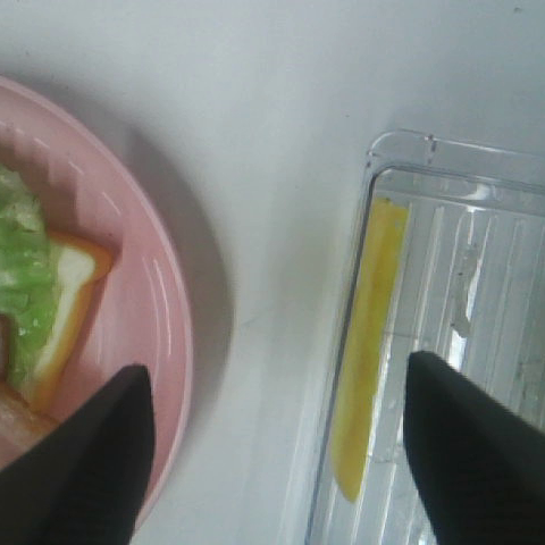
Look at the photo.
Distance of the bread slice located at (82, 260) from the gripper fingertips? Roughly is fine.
Looks like 120 mm.
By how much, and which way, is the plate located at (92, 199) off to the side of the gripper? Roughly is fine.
Around 68 mm to the left.
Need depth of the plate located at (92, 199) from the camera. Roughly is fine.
The plate located at (92, 199) sits about 227 mm away.
